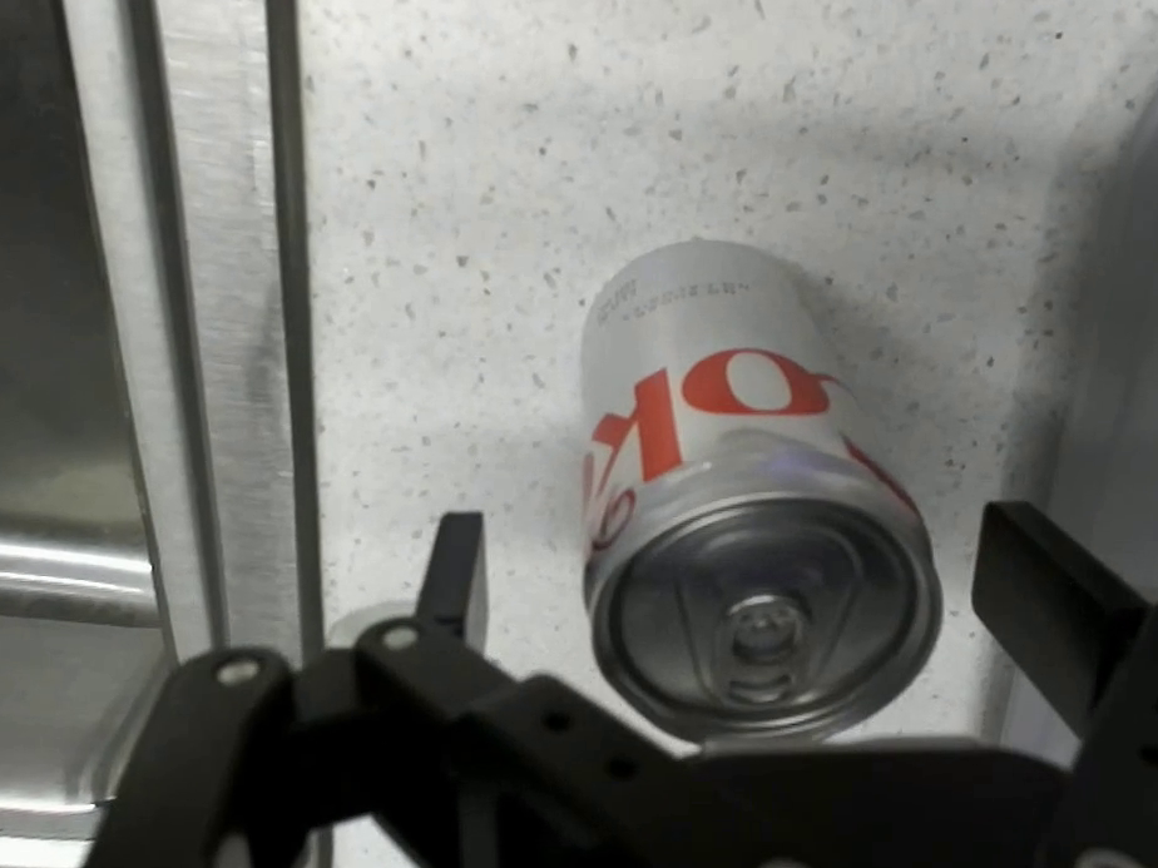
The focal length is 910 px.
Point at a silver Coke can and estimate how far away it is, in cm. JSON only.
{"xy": [752, 489], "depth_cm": 13.1}
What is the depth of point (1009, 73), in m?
0.195
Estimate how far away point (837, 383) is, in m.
0.163
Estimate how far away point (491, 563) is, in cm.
27.3
